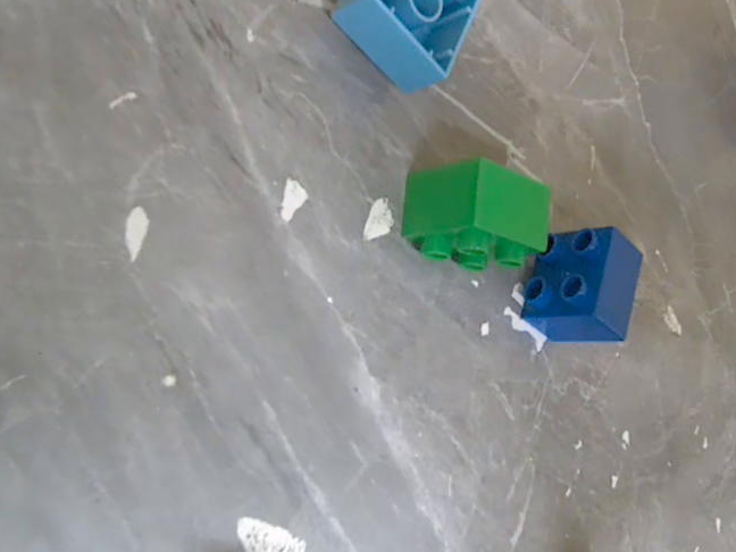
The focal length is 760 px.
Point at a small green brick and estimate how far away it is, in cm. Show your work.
Position in the image: (474, 208)
Opposite edges: (403, 215), (550, 215)
Size in pixels = 550 − 403 = 147 px
Actual size ≈ 4.4 cm
Depth = focal length × actual size ÷ size in pixels = 760 × 4.4 ÷ 147 = 22.7 cm
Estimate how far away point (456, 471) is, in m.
0.240
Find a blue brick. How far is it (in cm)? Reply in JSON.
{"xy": [406, 9], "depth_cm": 21.1}
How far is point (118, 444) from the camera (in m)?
0.170
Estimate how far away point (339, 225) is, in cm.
21.5
